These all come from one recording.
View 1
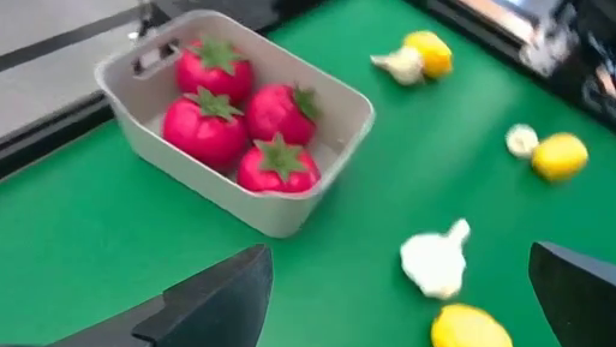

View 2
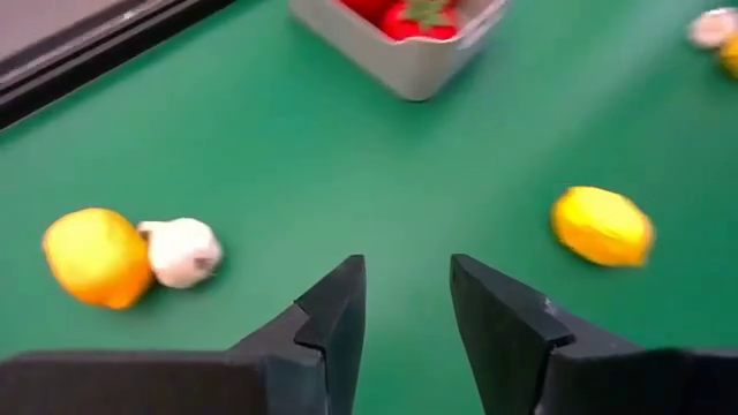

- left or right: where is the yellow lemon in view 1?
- Right
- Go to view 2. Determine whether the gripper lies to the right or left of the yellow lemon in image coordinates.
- Right
